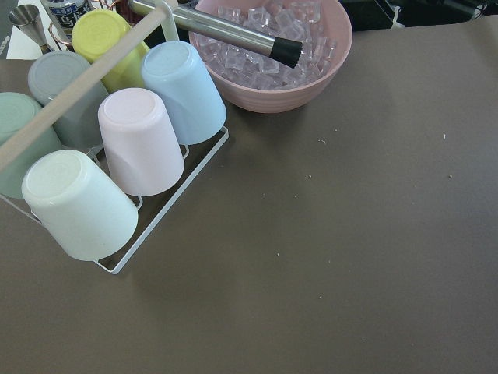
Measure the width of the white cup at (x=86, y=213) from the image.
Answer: 0.065 m
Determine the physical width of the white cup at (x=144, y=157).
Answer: 0.061 m
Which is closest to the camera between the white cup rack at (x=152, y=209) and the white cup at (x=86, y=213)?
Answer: The white cup
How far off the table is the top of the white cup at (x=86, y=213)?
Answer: 0.168 m
